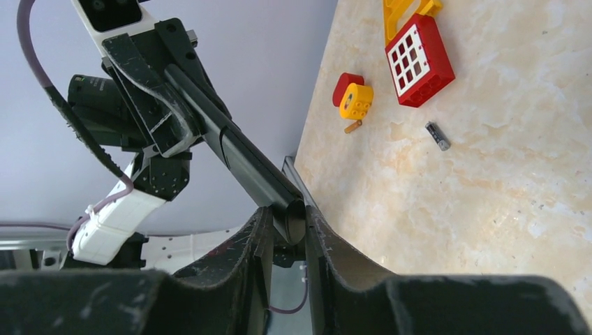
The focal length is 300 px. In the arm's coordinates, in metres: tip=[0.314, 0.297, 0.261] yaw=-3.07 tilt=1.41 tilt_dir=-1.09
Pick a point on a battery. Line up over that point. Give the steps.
Battery: pixel (432, 127)
Going straight down, the gripper lands at: (570, 227)
Gap right in the picture ≈ -0.113 m
Gap up in the picture ≈ 0.129 m
Picture right, in the arm's axes = (cos(yaw), sin(yaw)) = (cos(-3.07), sin(-3.07)) = (-0.997, -0.072)
Picture up, in the arm's axes = (-sin(yaw), cos(yaw)) = (0.072, -0.997)
Move = gap right * picture right + gap up * picture up = -0.113 * (-0.997, -0.072) + 0.129 * (0.072, -0.997) = (0.122, -0.120) m
New position = tip + move = (0.314, 0.297) + (0.122, -0.120) = (0.436, 0.177) m
Length of the move = sqrt(0.122^2 + (-0.120)^2) = 0.171 m
Lined up to begin with (within 0.02 m)? 0.171 >= 0.02, so no
